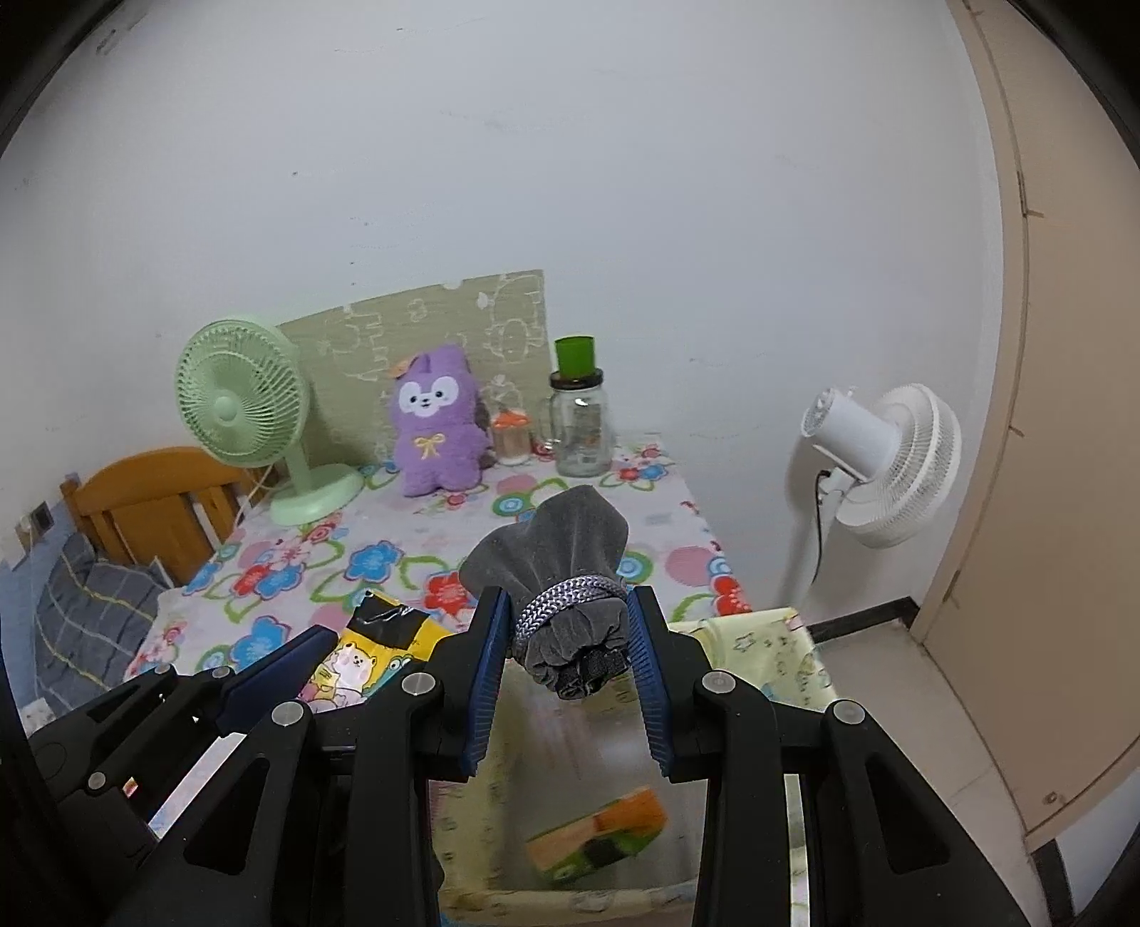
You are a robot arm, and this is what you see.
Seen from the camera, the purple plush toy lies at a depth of 23.3 inches.
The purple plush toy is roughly 4.6 inches across.
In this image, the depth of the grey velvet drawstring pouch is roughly 5.1 inches.
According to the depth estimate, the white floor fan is 21.5 inches from the camera.
